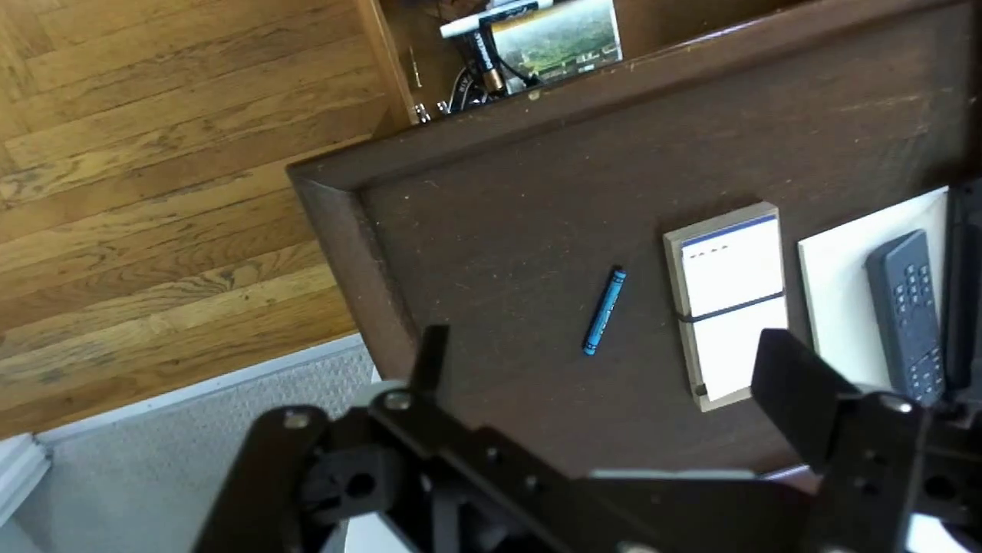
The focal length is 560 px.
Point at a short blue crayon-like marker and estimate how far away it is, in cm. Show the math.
Position in the image: (605, 310)
Edges: (586, 355), (621, 267)
Size in the image = √((621 − 586)² + (355 − 267)²) = 95 px
True size ≈ 7.8 cm
Distance = focal length × true size ÷ size in the image = 560 × 7.8 ÷ 95 = 46.0 cm
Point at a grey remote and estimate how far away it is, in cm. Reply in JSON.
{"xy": [910, 315], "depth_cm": 44.4}
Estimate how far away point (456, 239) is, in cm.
40.6
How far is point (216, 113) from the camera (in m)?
0.980
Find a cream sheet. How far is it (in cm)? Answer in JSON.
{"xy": [837, 296], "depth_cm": 45.6}
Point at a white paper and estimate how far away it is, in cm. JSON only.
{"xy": [729, 269], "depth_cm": 41.5}
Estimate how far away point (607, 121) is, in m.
0.382
